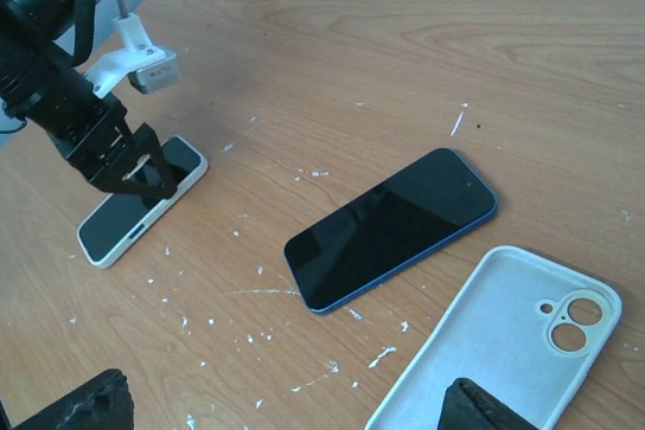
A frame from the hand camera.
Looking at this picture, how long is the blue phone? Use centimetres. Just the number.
14.6

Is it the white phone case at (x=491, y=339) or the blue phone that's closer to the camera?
white phone case

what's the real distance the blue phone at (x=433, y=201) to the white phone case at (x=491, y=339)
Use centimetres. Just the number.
10.2

